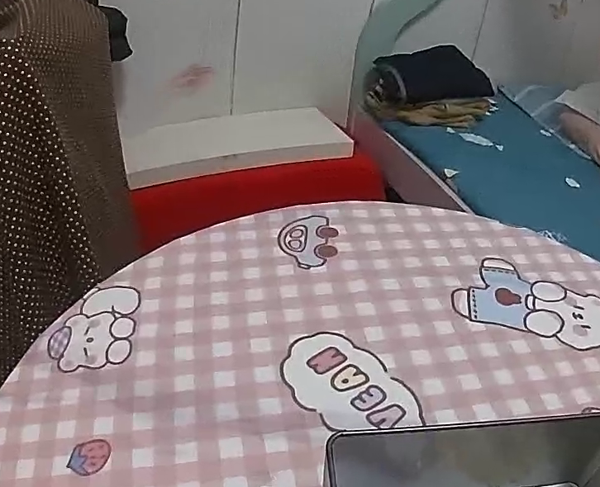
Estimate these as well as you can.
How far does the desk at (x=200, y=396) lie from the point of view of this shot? The desk at (x=200, y=396) appears at a camera distance of 28 centimetres.
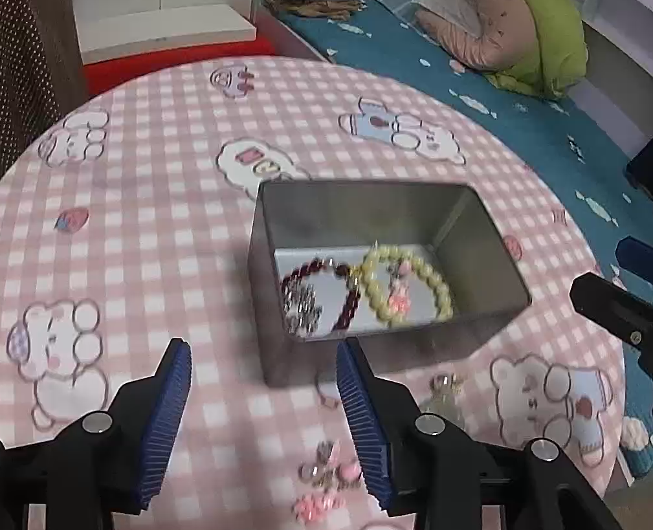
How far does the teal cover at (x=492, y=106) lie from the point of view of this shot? The teal cover at (x=492, y=106) appears at a camera distance of 117 centimetres.
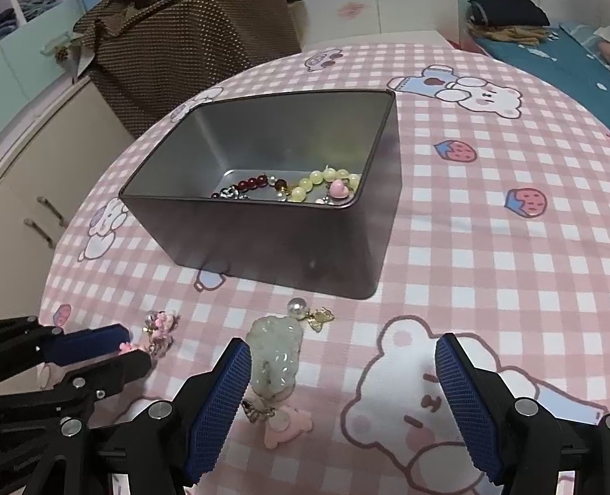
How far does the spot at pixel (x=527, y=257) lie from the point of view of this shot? The spot at pixel (x=527, y=257) appears at a camera distance of 15 centimetres.
